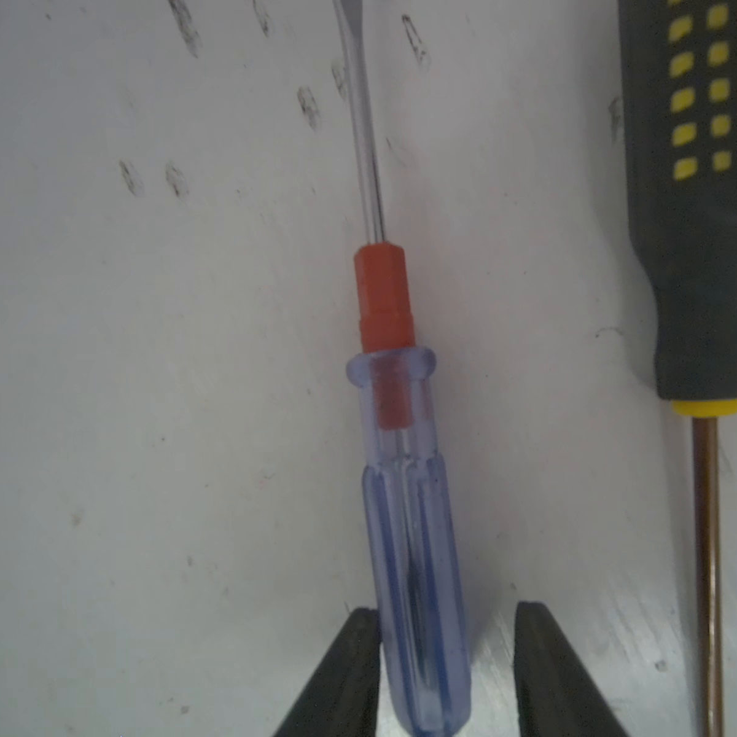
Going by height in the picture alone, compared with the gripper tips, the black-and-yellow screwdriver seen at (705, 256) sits higher.
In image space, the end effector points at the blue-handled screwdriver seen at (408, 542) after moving up.
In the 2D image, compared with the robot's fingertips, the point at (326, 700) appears lower.
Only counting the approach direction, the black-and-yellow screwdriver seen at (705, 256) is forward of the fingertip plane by 0.9 inches.
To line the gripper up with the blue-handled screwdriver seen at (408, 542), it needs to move 0.3 inches left.
